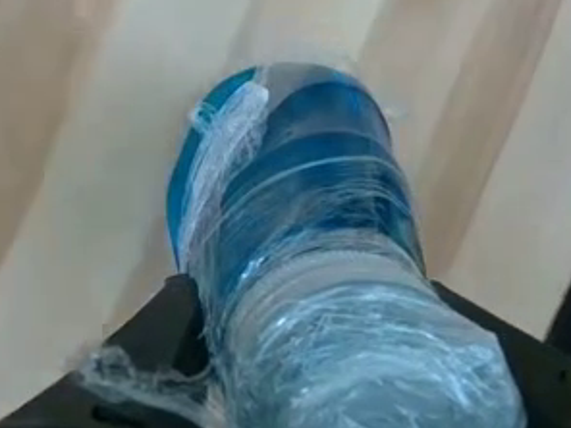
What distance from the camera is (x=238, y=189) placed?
116 mm

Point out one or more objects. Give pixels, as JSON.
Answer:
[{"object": "film-wrapped cap", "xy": [357, 376]}]

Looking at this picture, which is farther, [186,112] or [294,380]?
[186,112]

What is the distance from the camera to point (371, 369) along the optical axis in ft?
0.226

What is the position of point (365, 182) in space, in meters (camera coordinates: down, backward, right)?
(-0.006, -0.109, 0.014)

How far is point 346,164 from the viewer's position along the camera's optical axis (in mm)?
112

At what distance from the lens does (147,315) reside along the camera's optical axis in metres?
0.087

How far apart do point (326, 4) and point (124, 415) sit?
0.220 metres

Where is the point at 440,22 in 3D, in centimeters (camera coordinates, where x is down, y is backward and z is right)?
(-8.3, -27.0, 6.7)

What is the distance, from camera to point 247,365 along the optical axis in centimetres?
7.8

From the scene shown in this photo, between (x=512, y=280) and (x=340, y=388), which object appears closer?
(x=340, y=388)

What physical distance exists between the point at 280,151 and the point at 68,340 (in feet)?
0.525

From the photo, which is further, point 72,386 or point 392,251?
point 392,251

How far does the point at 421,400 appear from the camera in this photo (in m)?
0.069

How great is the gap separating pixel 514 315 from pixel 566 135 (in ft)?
0.294

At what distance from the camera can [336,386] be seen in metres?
0.068

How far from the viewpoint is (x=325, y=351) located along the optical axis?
0.072 meters

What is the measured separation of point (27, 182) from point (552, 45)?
238mm
